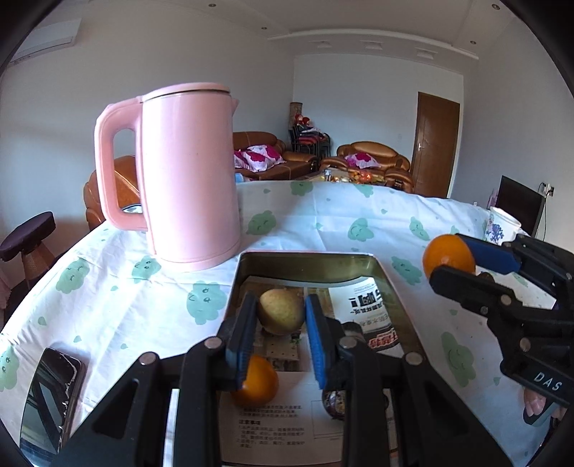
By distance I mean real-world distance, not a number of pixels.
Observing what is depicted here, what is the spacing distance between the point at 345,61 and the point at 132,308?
4.953 m

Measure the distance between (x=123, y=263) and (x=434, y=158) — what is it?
462.5 cm

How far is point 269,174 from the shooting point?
249.1cm

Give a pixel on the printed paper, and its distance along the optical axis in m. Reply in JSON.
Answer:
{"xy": [362, 305], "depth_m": 0.219}

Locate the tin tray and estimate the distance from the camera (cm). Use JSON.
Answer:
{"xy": [308, 259], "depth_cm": 23.7}

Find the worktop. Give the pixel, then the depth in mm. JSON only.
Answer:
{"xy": [107, 287], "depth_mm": 219}

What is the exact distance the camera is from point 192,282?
24.8cm

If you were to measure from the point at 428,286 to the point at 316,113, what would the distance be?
463.7 centimetres

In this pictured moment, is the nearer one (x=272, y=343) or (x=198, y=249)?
(x=272, y=343)

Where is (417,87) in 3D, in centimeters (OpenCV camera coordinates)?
(256.0, -298.0, 270.3)

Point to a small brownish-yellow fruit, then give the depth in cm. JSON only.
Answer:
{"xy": [281, 311], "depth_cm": 11.0}

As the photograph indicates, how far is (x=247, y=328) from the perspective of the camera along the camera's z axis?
9.0 cm

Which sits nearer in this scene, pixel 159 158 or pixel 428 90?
pixel 159 158

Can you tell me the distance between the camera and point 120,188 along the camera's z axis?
940 mm

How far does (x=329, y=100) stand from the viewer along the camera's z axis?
11.978ft

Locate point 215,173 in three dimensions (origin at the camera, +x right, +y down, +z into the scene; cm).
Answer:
(-7.7, -8.5, 24.1)

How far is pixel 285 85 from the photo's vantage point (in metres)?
3.613

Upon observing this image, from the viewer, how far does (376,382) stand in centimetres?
5.6

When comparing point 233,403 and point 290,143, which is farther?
point 290,143

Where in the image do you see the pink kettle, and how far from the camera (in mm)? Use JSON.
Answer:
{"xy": [187, 176], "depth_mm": 221}

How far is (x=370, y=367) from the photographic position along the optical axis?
63 millimetres

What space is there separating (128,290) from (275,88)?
14.467 feet
